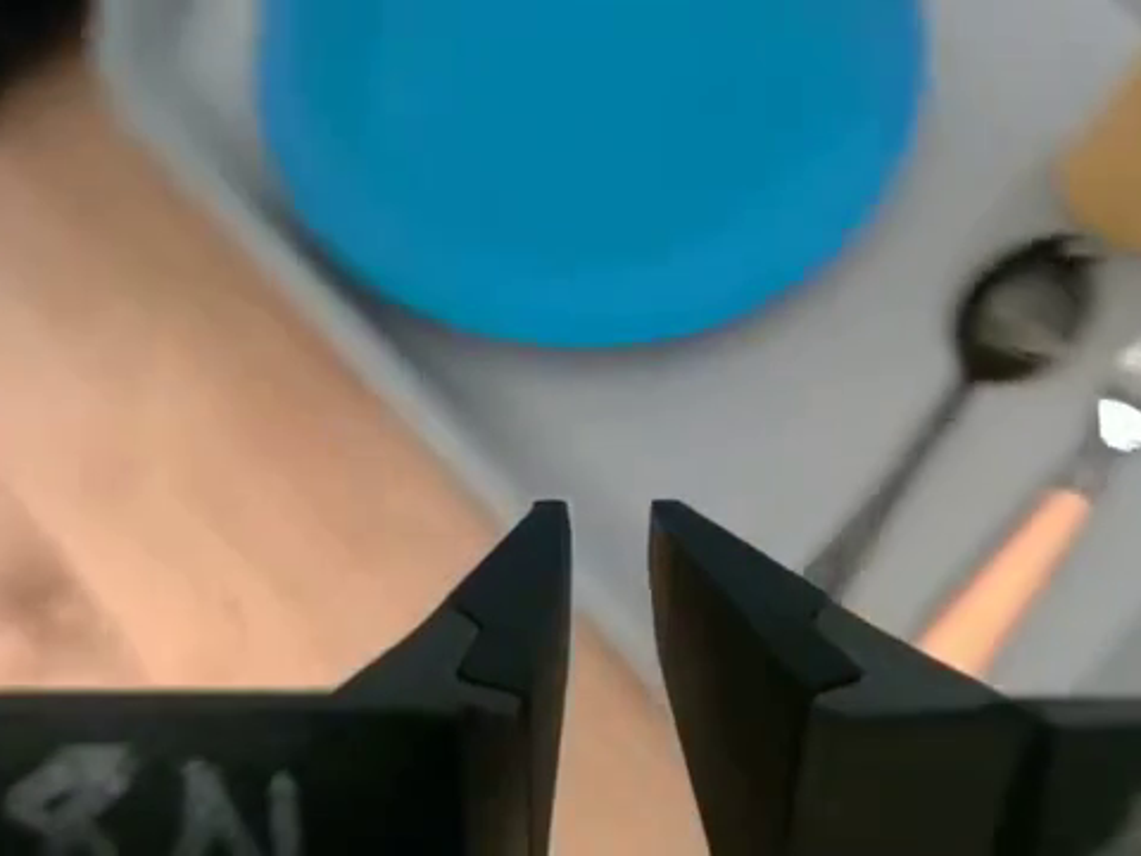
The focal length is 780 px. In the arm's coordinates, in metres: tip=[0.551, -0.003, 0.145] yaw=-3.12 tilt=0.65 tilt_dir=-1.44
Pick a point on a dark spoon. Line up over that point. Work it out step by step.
Dark spoon: at (966, 379)
Where the gripper would land: (604, 612)
Offset right in the image ≈ 0.123 m
Offset up in the image ≈ 0.076 m
Image right, in the arm's axes = (cos(yaw), sin(yaw)) = (cos(-3.12), sin(-3.12)) = (-1.000, -0.022)
Image up, in the arm's axes = (-sin(yaw), cos(yaw)) = (0.022, -1.000)
Move = offset right * image right + offset up * image up = 0.123 * (-1.000, -0.022) + 0.076 * (0.022, -1.000) = (-0.121, -0.079) m
Goal = tip + move = (0.551, -0.003) + (-0.121, -0.079) = (0.430, -0.082) m
Length of the move = sqrt((-0.121)^2 + (-0.079)^2) = 0.145 m
Lined up before the move (within 0.02 m)? 0.145 >= 0.02, so no
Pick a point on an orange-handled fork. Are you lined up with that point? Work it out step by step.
Orange-handled fork: at (1073, 514)
Where the gripper would land: (604, 612)
Offset right in the image ≈ 0.151 m
Offset up in the image ≈ 0.031 m
Image right, in the arm's axes = (cos(yaw), sin(yaw)) = (cos(-3.12), sin(-3.12)) = (-1.000, -0.022)
Image up, in the arm's axes = (-sin(yaw), cos(yaw)) = (0.022, -1.000)
Move = offset right * image right + offset up * image up = 0.151 * (-1.000, -0.022) + 0.031 * (0.022, -1.000) = (-0.150, -0.034) m
Goal = tip + move = (0.551, -0.003) + (-0.150, -0.034) = (0.401, -0.037) m
Length of the move = sqrt((-0.150)^2 + (-0.034)^2) = 0.154 m
Lined up (within 0.02 m)? 0.154 >= 0.02, so no
